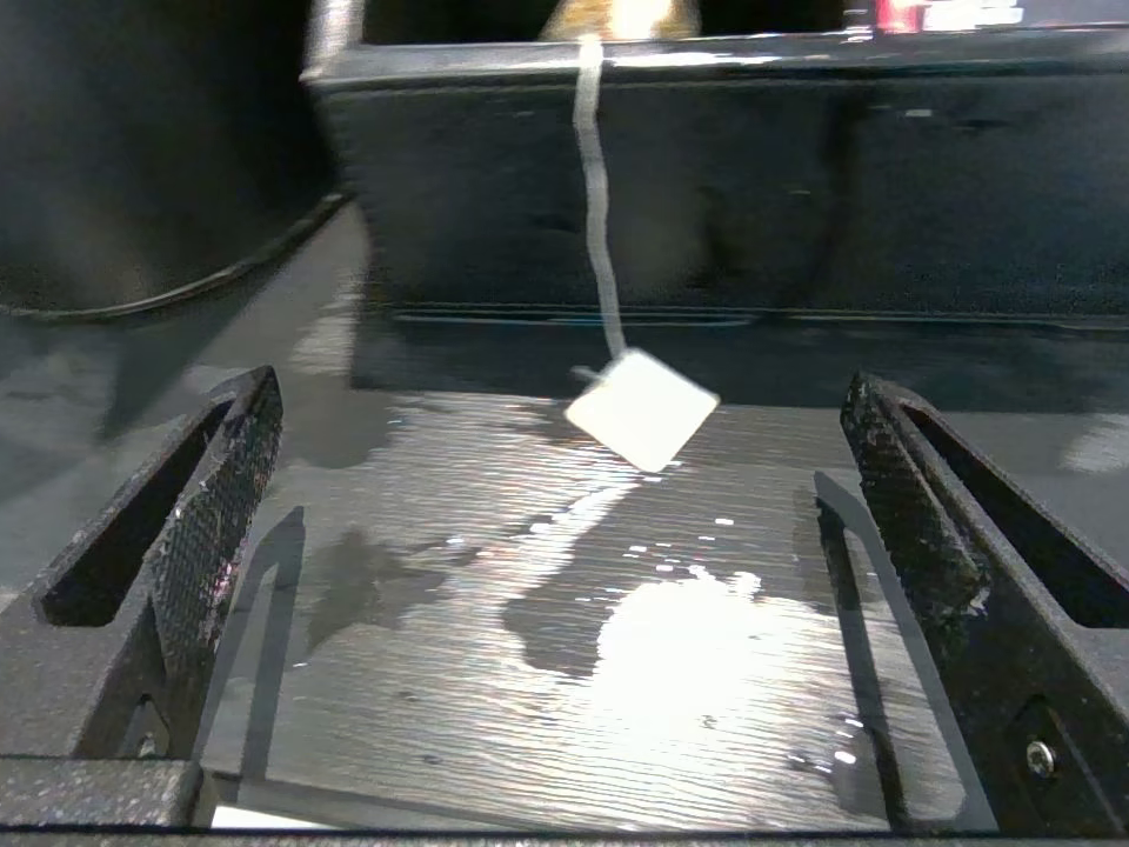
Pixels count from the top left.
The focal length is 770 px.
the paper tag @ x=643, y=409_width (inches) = 0.8
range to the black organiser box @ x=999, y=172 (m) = 0.119
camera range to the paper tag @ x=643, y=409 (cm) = 14.9
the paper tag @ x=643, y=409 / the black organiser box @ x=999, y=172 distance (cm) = 6.9
